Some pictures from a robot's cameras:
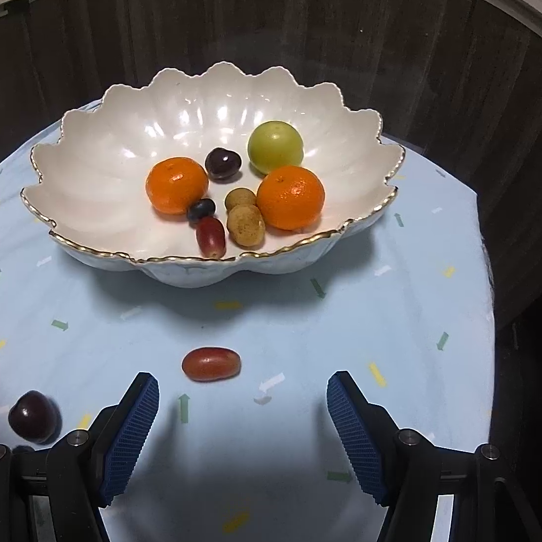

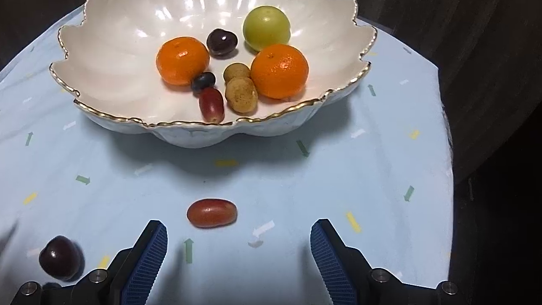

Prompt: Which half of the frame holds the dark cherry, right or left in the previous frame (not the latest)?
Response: left

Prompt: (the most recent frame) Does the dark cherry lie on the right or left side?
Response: left

